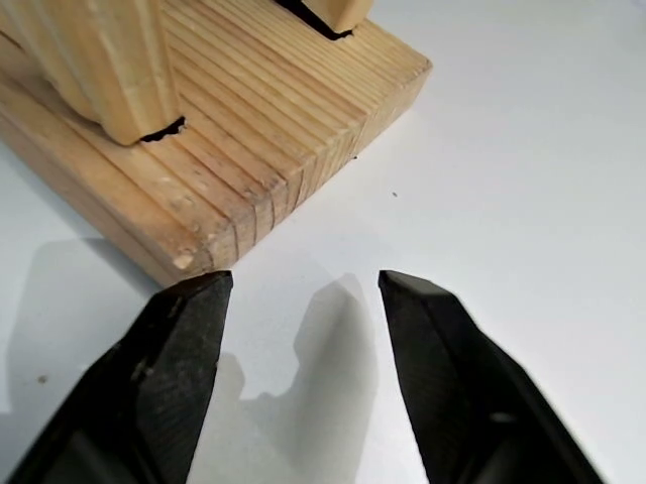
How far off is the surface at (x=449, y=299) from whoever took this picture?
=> 71 mm
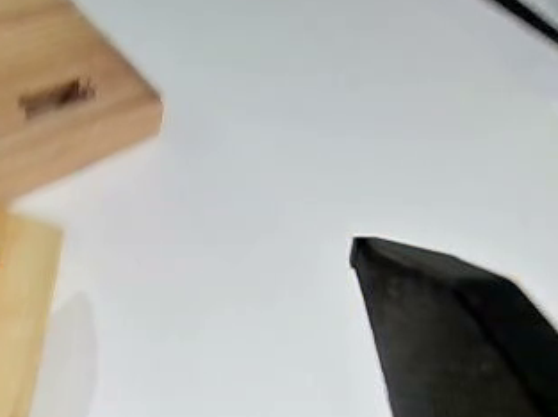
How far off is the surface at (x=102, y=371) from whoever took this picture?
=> 185 mm
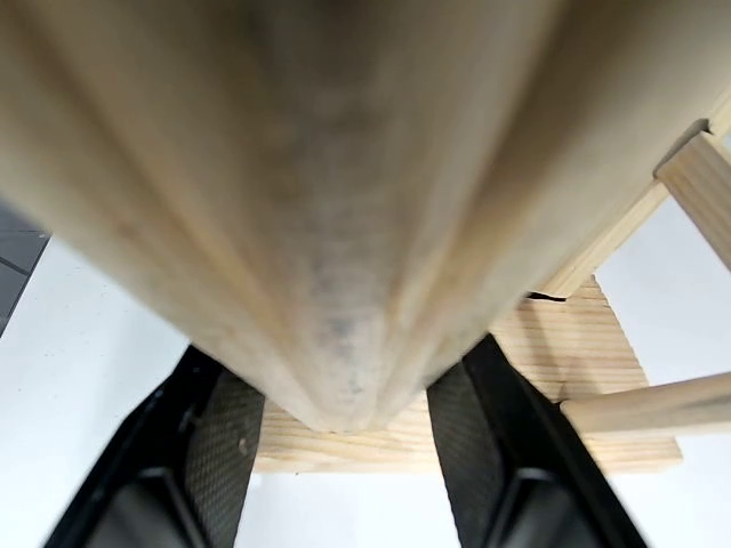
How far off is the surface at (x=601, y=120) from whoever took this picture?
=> 40 mm
